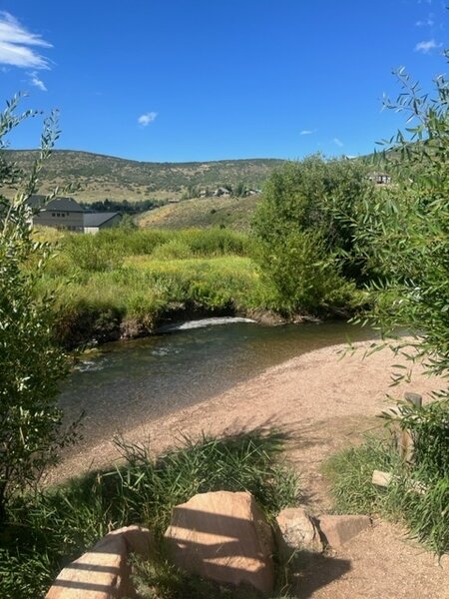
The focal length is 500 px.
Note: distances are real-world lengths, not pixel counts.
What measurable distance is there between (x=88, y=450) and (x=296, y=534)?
4.06 meters

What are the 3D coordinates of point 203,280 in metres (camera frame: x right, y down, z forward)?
(-0.84, -0.77, 19.52)

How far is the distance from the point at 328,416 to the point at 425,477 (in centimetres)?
332

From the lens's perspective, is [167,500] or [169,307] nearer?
[167,500]

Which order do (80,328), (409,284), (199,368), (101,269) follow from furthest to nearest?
(101,269) > (80,328) > (199,368) > (409,284)

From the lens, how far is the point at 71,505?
12.6ft

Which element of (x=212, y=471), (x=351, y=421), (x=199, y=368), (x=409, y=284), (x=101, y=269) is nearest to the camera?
(x=409, y=284)

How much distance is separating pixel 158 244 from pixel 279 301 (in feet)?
44.6

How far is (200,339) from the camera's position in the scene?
48.7 ft

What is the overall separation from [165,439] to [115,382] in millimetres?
4179

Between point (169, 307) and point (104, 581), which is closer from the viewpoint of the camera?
point (104, 581)

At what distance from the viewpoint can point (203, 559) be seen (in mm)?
3340

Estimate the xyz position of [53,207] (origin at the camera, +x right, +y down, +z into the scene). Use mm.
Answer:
(-17045, -9193, 49375)

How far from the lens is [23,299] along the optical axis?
3.93 meters

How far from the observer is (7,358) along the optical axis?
3658 mm

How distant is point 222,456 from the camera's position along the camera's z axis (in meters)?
4.85

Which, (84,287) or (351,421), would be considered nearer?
(351,421)

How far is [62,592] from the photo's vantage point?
2713mm

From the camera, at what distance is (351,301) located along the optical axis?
60.4 feet

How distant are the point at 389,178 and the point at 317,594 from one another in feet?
9.73

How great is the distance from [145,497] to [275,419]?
3504 mm

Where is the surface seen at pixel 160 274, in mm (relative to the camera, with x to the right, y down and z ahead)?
(-2459, -972, 18938)

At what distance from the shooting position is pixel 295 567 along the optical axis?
143 inches
